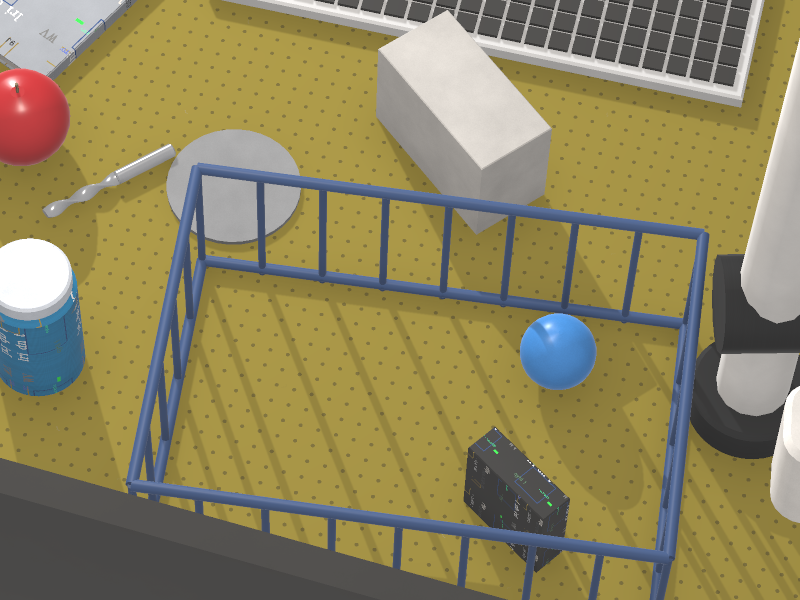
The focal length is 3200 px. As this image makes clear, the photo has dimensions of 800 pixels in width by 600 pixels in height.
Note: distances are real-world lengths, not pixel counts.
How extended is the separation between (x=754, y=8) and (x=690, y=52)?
0.232ft

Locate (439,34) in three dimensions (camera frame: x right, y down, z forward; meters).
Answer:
(0.030, -0.202, 2.436)

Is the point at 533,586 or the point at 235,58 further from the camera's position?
the point at 235,58

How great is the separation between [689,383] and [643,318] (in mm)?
181

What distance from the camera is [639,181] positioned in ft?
8.143

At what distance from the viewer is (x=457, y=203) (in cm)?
230.6

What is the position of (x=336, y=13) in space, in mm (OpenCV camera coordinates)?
(-50, -227, 2541)

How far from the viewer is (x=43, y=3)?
2540 mm

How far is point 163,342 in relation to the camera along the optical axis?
2240 mm

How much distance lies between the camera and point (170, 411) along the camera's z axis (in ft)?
7.727

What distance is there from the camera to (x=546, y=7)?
8.355 feet

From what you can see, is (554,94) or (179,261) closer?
(179,261)

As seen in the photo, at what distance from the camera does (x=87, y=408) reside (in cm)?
236.6

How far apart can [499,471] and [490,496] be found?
0.038 meters

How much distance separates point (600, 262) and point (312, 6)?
0.319 m

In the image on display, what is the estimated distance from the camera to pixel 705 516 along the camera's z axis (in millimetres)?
2333

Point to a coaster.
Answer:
(235,196)
